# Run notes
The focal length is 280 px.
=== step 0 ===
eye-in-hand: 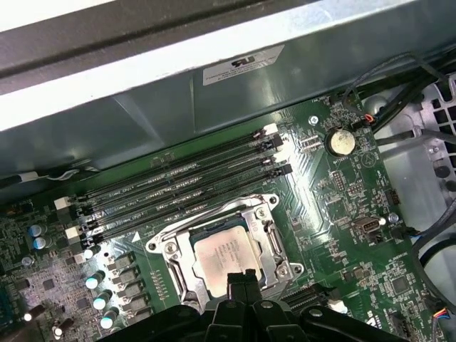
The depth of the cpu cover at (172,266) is 20.0 cm.
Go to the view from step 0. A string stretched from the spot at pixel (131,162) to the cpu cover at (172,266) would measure 8.0 cm.
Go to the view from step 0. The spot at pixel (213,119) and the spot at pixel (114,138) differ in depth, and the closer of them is the spot at pixel (114,138).
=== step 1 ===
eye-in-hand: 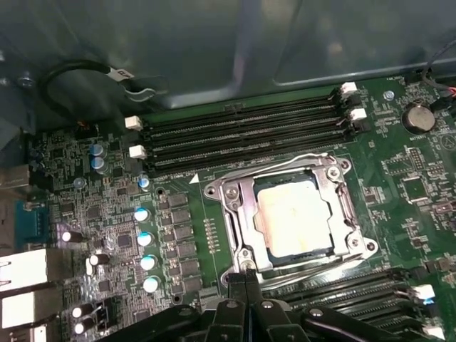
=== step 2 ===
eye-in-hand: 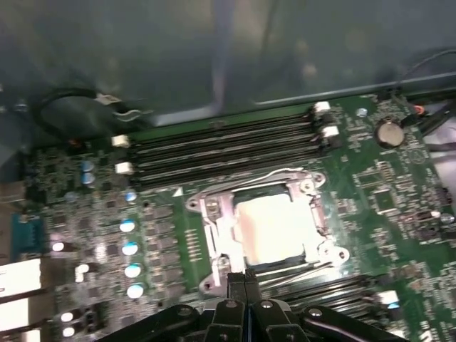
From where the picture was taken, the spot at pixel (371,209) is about 20.6 cm away.
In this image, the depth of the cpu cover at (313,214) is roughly 19.7 cm.
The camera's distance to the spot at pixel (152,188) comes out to 20.0 cm.
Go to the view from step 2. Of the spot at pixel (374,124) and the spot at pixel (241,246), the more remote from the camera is the spot at pixel (374,124).
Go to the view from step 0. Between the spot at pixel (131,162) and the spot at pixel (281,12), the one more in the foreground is the spot at pixel (281,12).
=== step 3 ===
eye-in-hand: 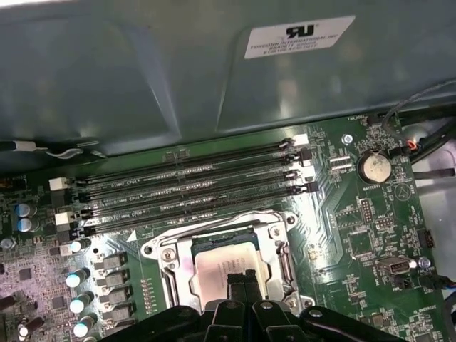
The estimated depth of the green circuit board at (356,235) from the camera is 19.2 cm.
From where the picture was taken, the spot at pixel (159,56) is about 8.1 cm away.
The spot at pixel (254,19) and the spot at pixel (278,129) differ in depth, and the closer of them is the spot at pixel (254,19).
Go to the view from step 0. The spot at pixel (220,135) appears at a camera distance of 20.9 cm.
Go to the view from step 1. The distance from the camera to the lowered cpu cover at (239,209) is 17.7 cm.
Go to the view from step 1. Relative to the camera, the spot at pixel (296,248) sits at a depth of 17.1 cm.
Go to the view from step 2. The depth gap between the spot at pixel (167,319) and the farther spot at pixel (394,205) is 10.8 cm.
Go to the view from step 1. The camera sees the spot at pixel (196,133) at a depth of 19.2 cm.
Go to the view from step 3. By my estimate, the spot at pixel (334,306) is 18.6 cm from the camera.
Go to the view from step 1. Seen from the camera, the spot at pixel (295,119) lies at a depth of 19.9 cm.
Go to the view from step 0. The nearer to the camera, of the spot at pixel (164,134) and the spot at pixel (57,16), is the spot at pixel (57,16).
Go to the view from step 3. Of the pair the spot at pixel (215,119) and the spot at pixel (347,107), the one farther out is the spot at pixel (347,107).
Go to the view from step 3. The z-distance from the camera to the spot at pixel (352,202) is 19.4 cm.
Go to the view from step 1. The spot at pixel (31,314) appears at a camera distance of 13.6 cm.
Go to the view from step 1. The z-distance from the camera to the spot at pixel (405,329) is 16.3 cm.
